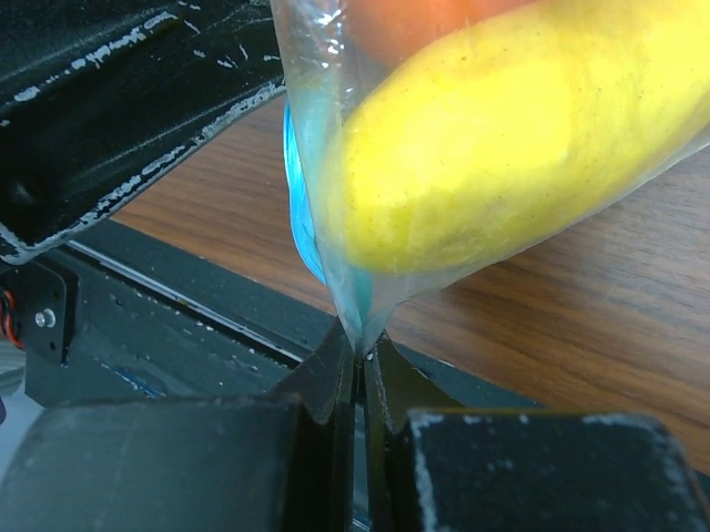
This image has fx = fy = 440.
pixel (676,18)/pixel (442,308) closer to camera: pixel (676,18)
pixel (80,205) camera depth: 86 mm
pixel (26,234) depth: 81 mm
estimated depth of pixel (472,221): 101 mm
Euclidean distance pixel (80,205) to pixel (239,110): 38 mm
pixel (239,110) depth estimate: 98 mm
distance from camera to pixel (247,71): 95 mm
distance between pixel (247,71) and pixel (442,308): 131 mm
